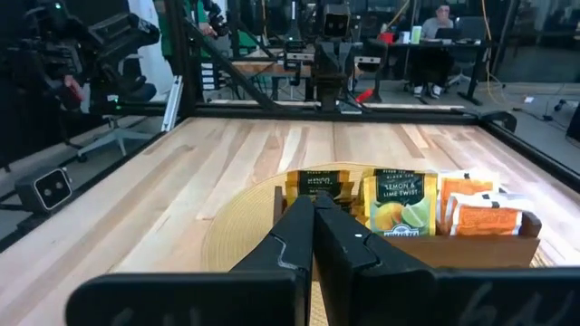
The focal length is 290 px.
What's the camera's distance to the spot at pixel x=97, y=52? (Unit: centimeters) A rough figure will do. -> 68
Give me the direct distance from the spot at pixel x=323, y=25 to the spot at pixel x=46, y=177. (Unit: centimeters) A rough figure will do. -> 48
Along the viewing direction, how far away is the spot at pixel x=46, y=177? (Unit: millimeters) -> 374
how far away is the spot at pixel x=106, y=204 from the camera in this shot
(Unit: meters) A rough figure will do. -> 0.41
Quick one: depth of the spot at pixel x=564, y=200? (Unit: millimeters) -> 410
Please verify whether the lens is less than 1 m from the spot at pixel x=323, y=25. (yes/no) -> Yes
